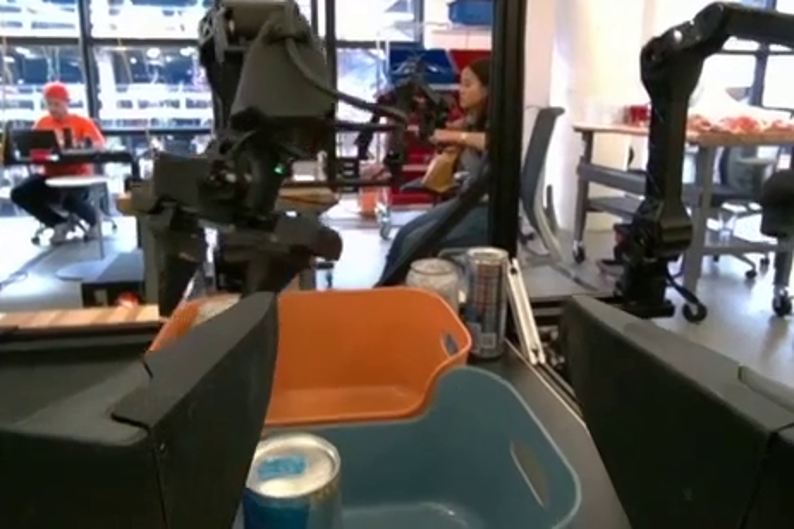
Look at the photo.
In the frame, the blue bin at x=459, y=468 relative to the blue can at x=291, y=493 is on the right.
the blue bin at x=459, y=468 is the destination; in depth from the camera, the blue can at x=291, y=493 goes farther
